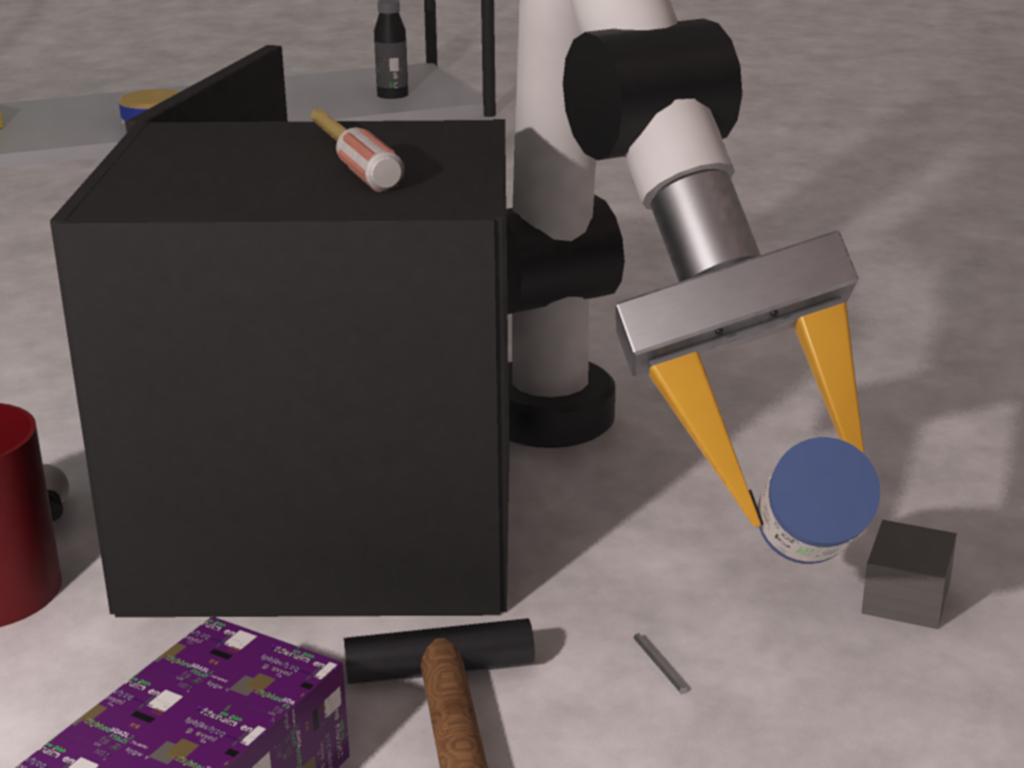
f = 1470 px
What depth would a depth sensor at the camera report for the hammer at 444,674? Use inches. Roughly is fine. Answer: It's about 33 in away.
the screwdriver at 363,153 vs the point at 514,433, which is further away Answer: The point at 514,433 is the more distant one.
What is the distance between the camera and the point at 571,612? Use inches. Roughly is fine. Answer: Roughly 36 in from the viewpoint.
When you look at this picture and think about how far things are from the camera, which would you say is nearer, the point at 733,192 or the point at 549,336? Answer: I'd say the point at 733,192.
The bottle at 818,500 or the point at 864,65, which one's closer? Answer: The bottle at 818,500, by the look of it.
